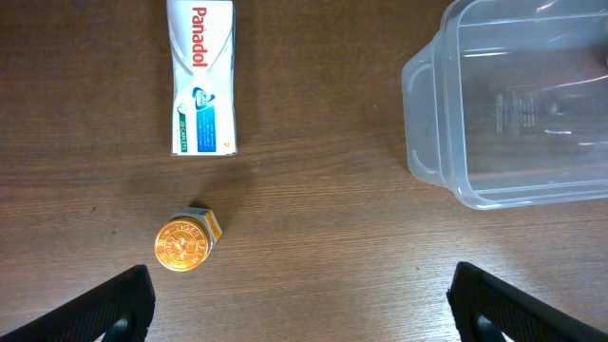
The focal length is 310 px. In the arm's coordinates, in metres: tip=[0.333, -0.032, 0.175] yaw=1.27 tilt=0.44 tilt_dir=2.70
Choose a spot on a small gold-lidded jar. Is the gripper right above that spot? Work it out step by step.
Small gold-lidded jar: at (188, 236)
Going straight down, the gripper lands at: (289, 204)
Gap right in the image ≈ -0.074 m
Gap up in the image ≈ -0.017 m
Image right, in the arm's axes = (cos(yaw), sin(yaw)) = (cos(1.27), sin(1.27)) = (0.296, 0.955)
Image up, in the arm's axes = (-sin(yaw), cos(yaw)) = (-0.955, 0.296)
Move = gap right × image right + gap up × image up = -0.074 × (0.296, 0.955) + (-0.017) × (-0.955, 0.296) = (-0.006, -0.076) m
New position = tip + move = (0.333, -0.032) + (-0.006, -0.076) = (0.327, -0.108) m
Distance to move = √((-0.006)² + (-0.076)²) = 0.076 m
Lined up (within 0.02 m)? 0.076 ≥ 0.02, so no
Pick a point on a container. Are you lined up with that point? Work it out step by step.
Container: at (505, 80)
Going straight down, the gripper lands at: (289, 204)
Gap right in the image ≈ 0.204 m
Gap up in the image ≈ 0.119 m
Image right, in the arm's axes = (cos(yaw), sin(yaw)) = (cos(1.27), sin(1.27)) = (0.296, 0.955)
Image up, in the arm's axes = (-sin(yaw), cos(yaw)) = (-0.955, 0.296)
Move = gap right × image right + gap up × image up = 0.204 × (0.296, 0.955) + 0.119 × (-0.955, 0.296) = (-0.053, 0.230) m
New position = tip + move = (0.333, -0.032) + (-0.053, 0.230) = (0.280, 0.198) m
Distance to move = √((-0.053)² + 0.230²) = 0.236 m
Lined up (within 0.02 m)? 0.236 ≥ 0.02, so no
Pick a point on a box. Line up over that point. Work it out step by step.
Box: at (201, 19)
Going straight down, the gripper lands at: (289, 204)
Gap right in the image ≈ -0.071 m
Gap up in the image ≈ 0.147 m
Image right, in the arm's axes = (cos(yaw), sin(yaw)) = (cos(1.27), sin(1.27)) = (0.296, 0.955)
Image up, in the arm's axes = (-sin(yaw), cos(yaw)) = (-0.955, 0.296)
Move = gap right × image right + gap up × image up = -0.071 × (0.296, 0.955) + 0.147 × (-0.955, 0.296) = (-0.161, -0.024) m
New position = tip + move = (0.333, -0.032) + (-0.161, -0.024) = (0.172, -0.056) m
Distance to move = √((-0.161)² + (-0.024)²) = 0.163 m
Lined up before moving (within 0.02 m)? 0.163 ≥ 0.02, so no
